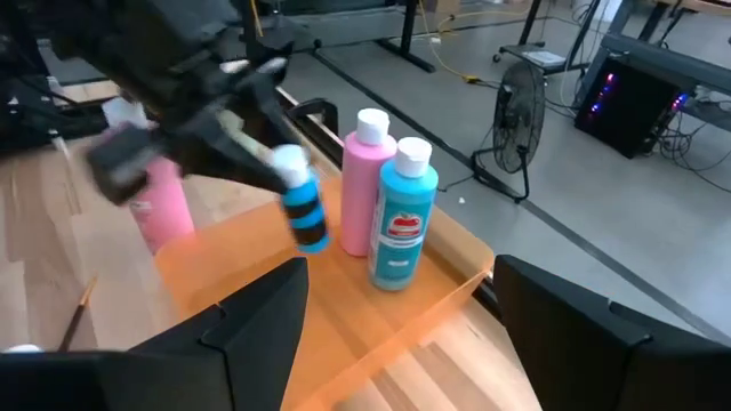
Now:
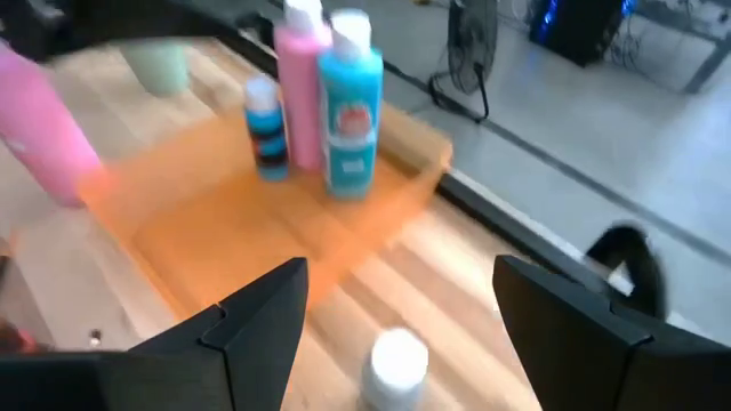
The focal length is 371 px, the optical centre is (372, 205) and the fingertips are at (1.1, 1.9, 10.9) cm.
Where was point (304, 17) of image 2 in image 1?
[373, 132]
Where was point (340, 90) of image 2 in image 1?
[397, 198]
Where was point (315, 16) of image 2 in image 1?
[383, 131]
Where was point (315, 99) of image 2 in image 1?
[372, 200]
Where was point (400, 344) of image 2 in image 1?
out of view
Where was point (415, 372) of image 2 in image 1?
out of view
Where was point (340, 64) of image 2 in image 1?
[400, 176]
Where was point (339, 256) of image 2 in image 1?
[377, 352]
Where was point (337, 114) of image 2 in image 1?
[391, 218]
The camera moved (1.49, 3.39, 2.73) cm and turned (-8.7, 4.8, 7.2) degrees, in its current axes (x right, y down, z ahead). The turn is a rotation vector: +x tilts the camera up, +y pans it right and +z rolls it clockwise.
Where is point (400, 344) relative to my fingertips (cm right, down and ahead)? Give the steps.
Match in image 1: out of view, so can't triangulate
Estimated depth ~ 18.0 cm
Right of the camera = (x - centre x) * depth / focal length = (400 - 372) * 18.0 / 371 = 1.4 cm
Down from the camera = (y - centre y) * depth / focal length = (344 - 205) * 18.0 / 371 = 6.7 cm
Offset = (right, down, depth) - fingertips = (1.4, 6.7, 18.0) - (1.1, 1.9, 10.9) = (0.3, 4.8, 7.1) cm
Would the fingertips close on that exact spot? no
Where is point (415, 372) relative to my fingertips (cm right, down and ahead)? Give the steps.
Match in image 1: out of view, so can't triangulate
Estimated depth ~ 17.1 cm
Right of the camera = (x - centre x) * depth / focal length = (415 - 372) * 17.1 / 371 = 2.0 cm
Down from the camera = (y - centre y) * depth / focal length = (372 - 205) * 17.1 / 371 = 7.7 cm
Offset = (right, down, depth) - fingertips = (2.0, 7.7, 17.1) - (1.1, 1.9, 10.9) = (0.9, 5.8, 6.2) cm
Would the fingertips close on that exact spot? no
